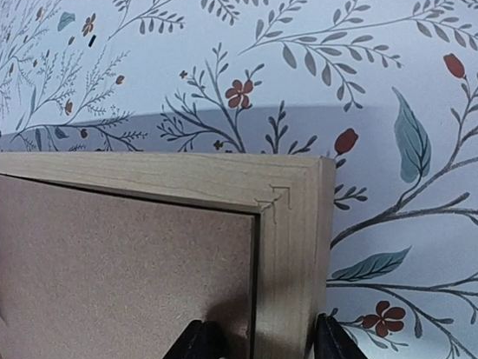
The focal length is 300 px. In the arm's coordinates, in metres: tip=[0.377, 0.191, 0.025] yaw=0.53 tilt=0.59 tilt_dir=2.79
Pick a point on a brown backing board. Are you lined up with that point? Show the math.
Brown backing board: pixel (101, 277)
Where the gripper would land: (262, 331)
Gap right in the image ≈ -0.081 m
Gap up in the image ≈ 0.008 m
Image right, in the arm's axes = (cos(yaw), sin(yaw)) = (cos(0.53), sin(0.53)) = (0.863, 0.506)
Image up, in the arm's axes = (-sin(yaw), cos(yaw)) = (-0.506, 0.863)
Move = gap right * image right + gap up * image up = -0.081 * (0.863, 0.506) + 0.008 * (-0.506, 0.863) = (-0.074, -0.034) m
New position = tip + move = (0.377, 0.191) + (-0.074, -0.034) = (0.303, 0.157) m
Length of the move = sqrt((-0.074)^2 + (-0.034)^2) = 0.081 m
Lined up (within 0.02 m)? 0.081 >= 0.02, so no
